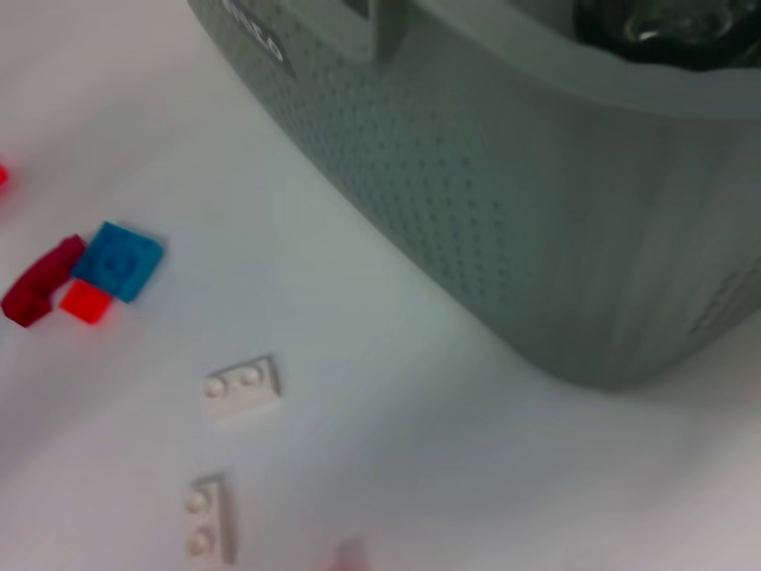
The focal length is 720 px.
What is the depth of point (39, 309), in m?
0.348
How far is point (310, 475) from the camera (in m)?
0.295
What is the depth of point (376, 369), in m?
0.308
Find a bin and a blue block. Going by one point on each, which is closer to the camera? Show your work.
Bin: at (572, 184), depth ≈ 15.0 cm
Blue block: at (120, 258), depth ≈ 34.7 cm
Comparison: 15.0 < 34.7
Closer to the camera: bin
